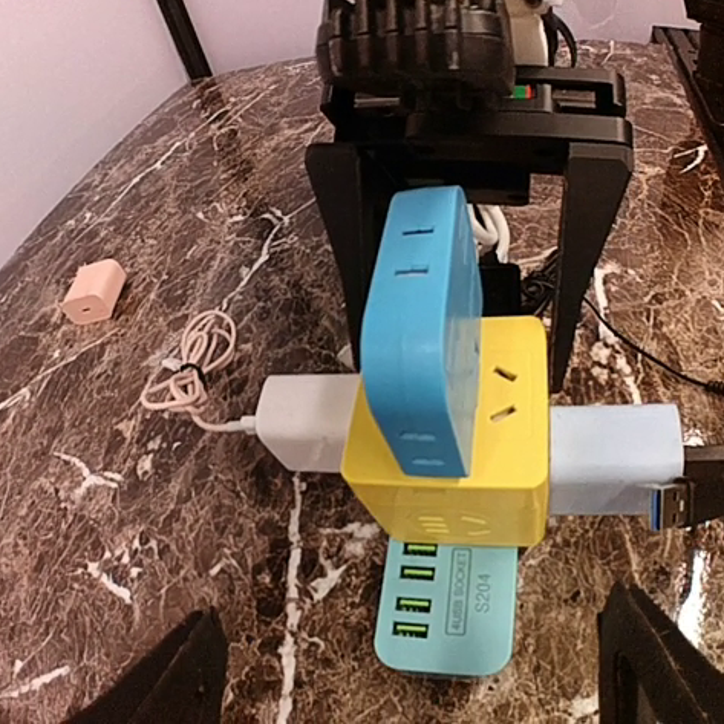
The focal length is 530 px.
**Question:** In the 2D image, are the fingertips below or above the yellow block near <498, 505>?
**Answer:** Below.

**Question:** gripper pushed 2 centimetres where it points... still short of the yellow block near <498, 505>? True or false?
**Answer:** True.

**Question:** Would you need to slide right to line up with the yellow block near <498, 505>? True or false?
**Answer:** True.

